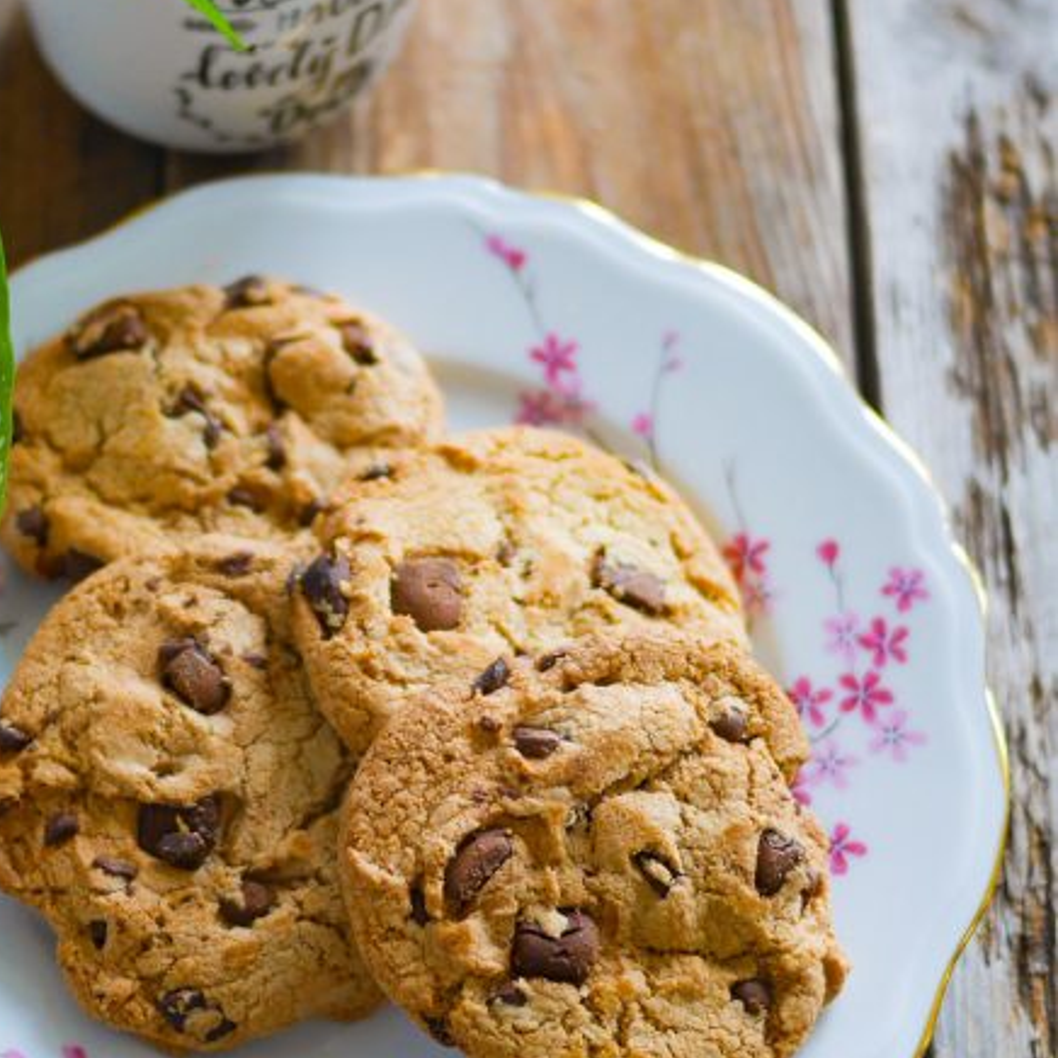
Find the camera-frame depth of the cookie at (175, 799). 50 cm.
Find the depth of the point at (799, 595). 54 cm.
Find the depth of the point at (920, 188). 59 cm.
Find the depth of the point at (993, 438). 58 cm.
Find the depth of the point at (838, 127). 60 cm.
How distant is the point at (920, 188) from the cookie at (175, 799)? 19 cm.
